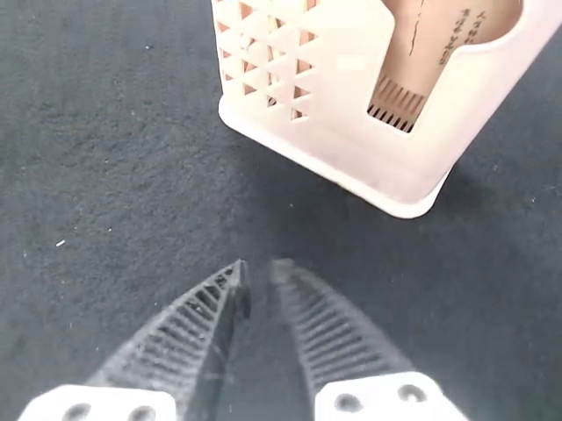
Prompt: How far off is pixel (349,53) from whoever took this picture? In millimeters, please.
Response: 161 millimeters

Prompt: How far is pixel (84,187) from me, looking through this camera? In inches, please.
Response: 8 inches

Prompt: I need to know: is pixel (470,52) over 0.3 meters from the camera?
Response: no

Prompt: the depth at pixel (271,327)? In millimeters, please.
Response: 186 millimeters

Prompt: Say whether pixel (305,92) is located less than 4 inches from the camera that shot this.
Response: no

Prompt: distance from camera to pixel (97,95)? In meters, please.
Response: 0.23 meters

